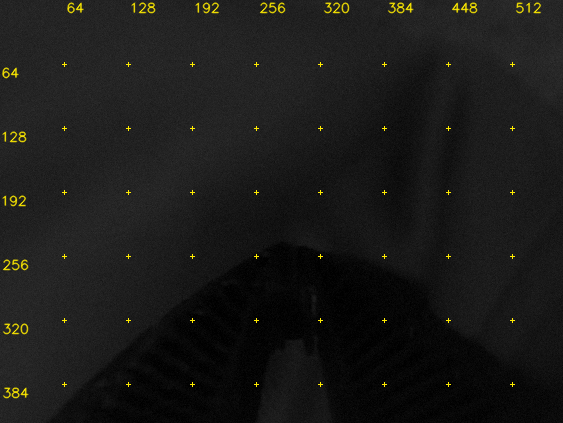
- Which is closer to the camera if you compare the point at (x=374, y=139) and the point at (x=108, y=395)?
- the point at (x=108, y=395)
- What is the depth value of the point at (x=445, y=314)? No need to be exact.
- roughly 5 inches
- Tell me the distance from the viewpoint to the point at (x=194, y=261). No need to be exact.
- roughly 5 inches
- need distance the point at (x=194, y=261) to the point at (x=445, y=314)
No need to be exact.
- roughly 2 inches
